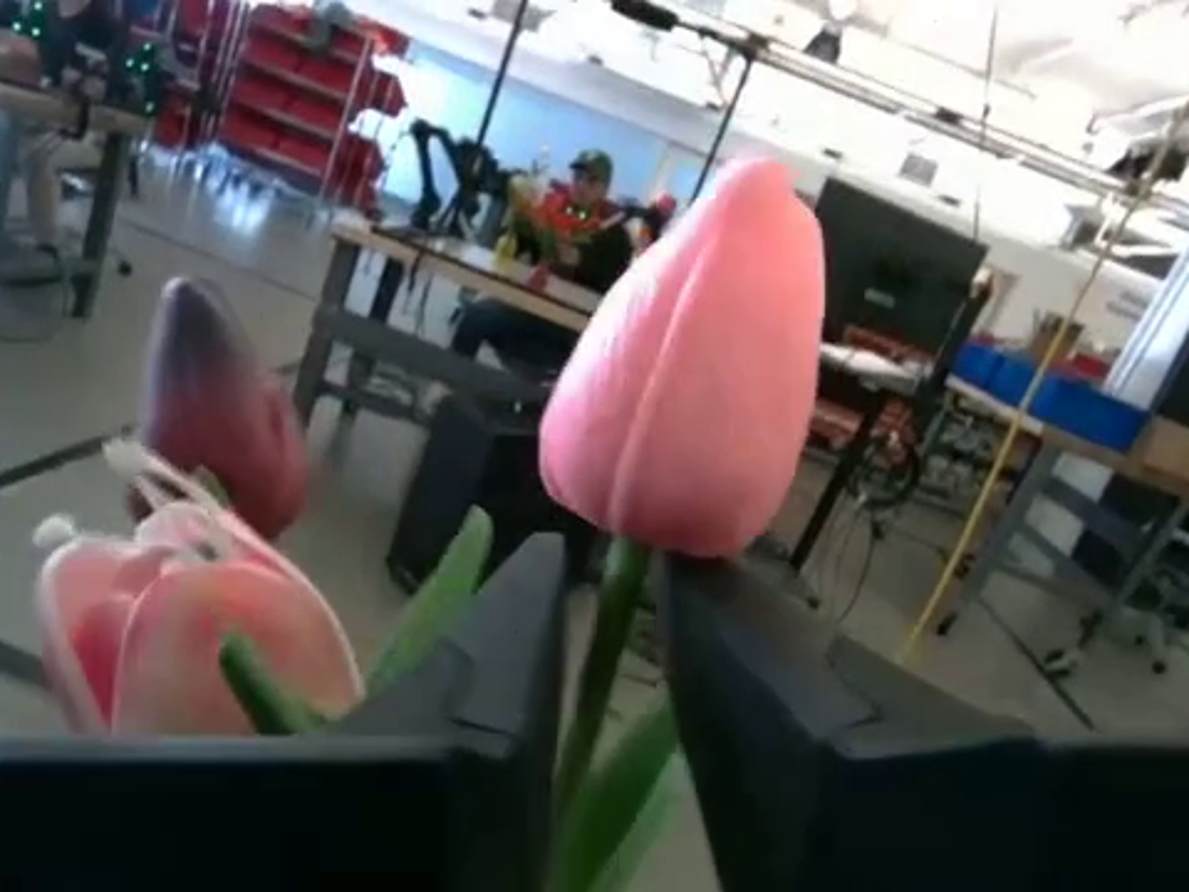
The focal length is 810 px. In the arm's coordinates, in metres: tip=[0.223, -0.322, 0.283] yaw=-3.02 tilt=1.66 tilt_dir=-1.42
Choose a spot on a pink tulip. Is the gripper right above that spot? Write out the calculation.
Pink tulip: pixel (694, 372)
Going straight down, the gripper lands at: (630, 574)
Error right in the picture ~ -0.005 m (as if seen from straight overhead; perspective puts the point's pixel right of the landing spot)
Error up in the picture ~ -0.011 m (as if seen from straight overhead; perspective puts the point's pixel above the landing spot)
Picture right, in the arm's axes = (cos(yaw), sin(yaw)) = (cos(-3.02), sin(-3.02)) = (-0.993, -0.121)
Picture up, in the arm's axes = (-sin(yaw), cos(yaw)) = (0.121, -0.993)
Move = error right * picture right + error up * picture up = -0.005 * (-0.993, -0.121) + (-0.011) * (0.121, -0.993) = (0.004, 0.012) m
New position = tip + move = (0.223, -0.322) + (0.004, 0.012) = (0.227, -0.310) m
Distance to move = sqrt(0.004**2 + 0.012**2) = 0.013 m
Lined up (within 0.02 m)? 0.013 < 0.02, so yes
